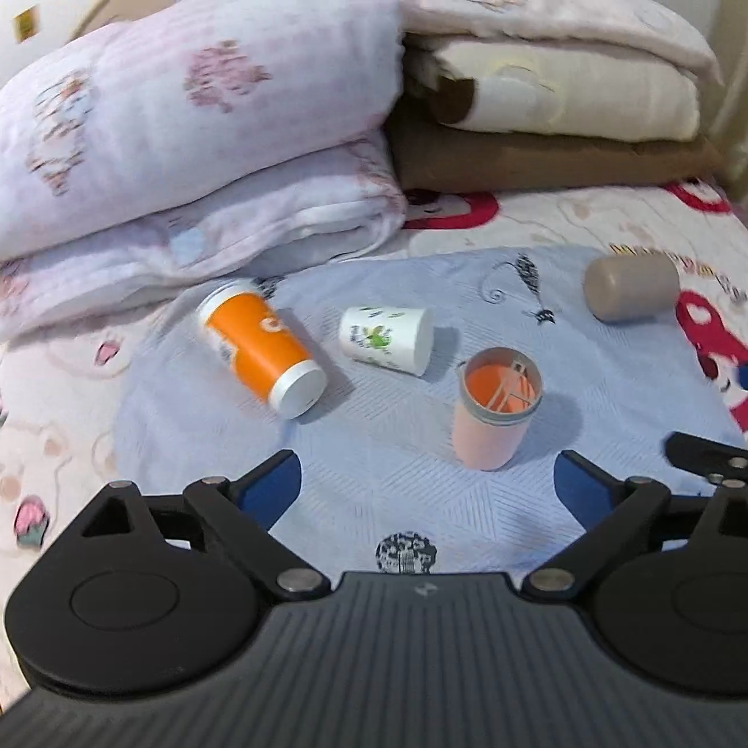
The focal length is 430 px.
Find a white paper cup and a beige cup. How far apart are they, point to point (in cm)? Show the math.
White paper cup: pixel (386, 340), depth ~ 39.1 cm
Beige cup: pixel (631, 286), depth ~ 43.5 cm
Difference in the image plane ~ 27.1 cm
Depth difference = 43.5 - 39.1 = 4.4 cm
Total distance = sqrt(difference in the image plane**2 + depth difference**2) = sqrt(27.1**2 + 4.4**2) = 27.5 cm
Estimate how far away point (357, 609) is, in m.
0.055
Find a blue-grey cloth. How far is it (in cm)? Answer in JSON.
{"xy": [361, 461], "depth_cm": 37.8}
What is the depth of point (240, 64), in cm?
31.6
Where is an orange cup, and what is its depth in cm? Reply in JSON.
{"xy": [263, 348], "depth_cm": 37.0}
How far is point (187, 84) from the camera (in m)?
0.311
